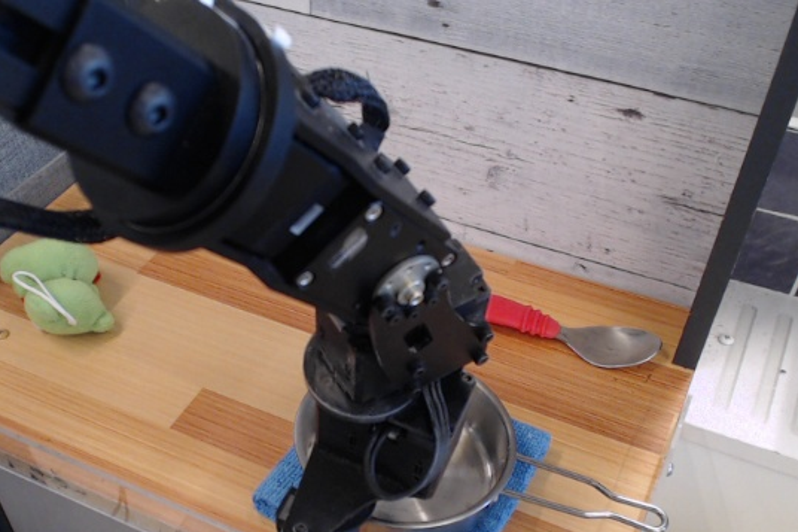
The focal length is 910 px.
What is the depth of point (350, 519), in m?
0.330
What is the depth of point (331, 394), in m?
0.285
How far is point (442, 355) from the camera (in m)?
0.264
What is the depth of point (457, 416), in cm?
28.5
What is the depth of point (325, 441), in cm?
32.0
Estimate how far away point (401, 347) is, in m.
0.246
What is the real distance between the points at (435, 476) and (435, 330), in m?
0.074
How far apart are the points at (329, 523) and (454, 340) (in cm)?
8.8
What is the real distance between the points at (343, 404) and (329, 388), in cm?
0.7
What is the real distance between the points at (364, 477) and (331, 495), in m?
0.013
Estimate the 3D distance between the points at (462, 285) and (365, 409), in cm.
4.9
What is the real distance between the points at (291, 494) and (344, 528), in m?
0.025
